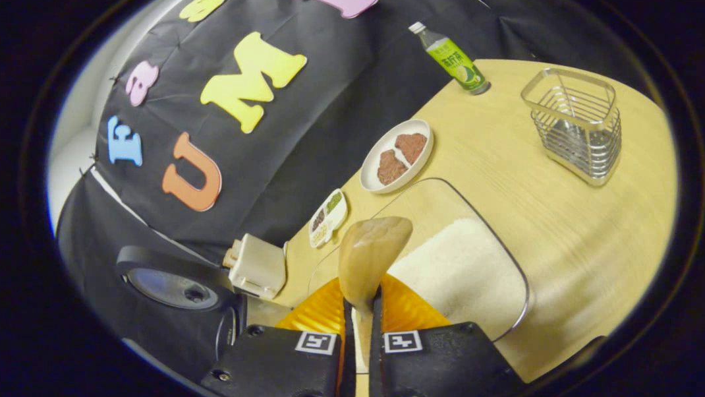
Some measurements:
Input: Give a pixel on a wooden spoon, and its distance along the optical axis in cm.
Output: 369,259, 9.3 cm
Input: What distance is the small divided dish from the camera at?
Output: Depth: 56.8 cm.
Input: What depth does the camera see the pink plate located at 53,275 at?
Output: No pink plate in view, so I can't say.
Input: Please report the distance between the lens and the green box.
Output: I can't answer that: there isn't a green box in the photo.
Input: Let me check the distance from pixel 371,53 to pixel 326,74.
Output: Roughly 16.8 cm.
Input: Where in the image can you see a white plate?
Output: 372,177
